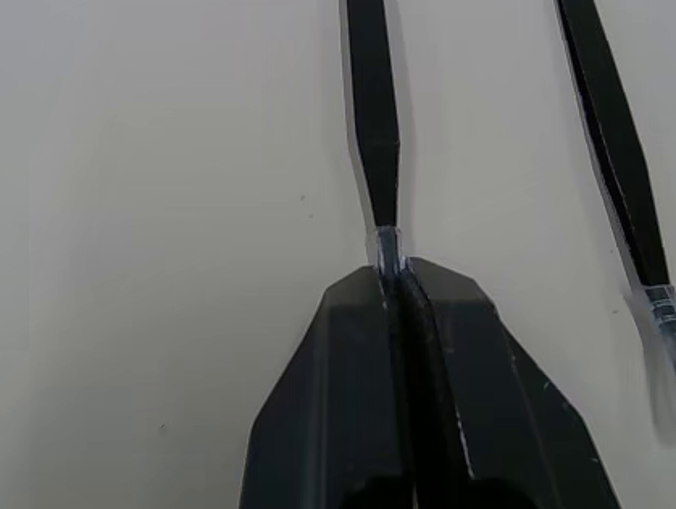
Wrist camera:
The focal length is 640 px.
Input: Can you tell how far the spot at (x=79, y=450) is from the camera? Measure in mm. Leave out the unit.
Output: 89
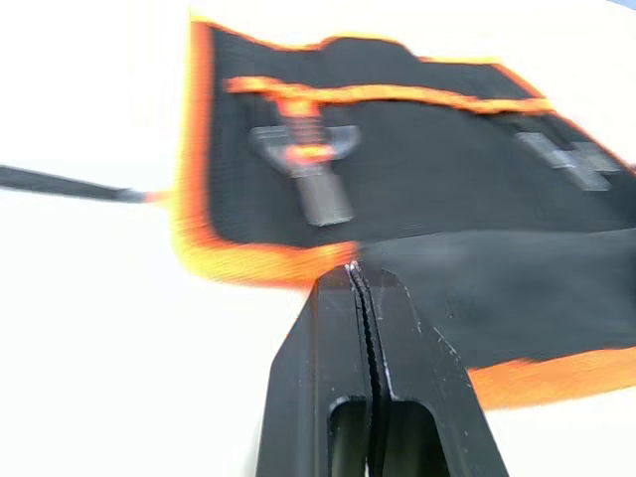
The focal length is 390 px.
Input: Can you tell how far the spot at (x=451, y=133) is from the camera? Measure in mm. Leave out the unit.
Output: 178
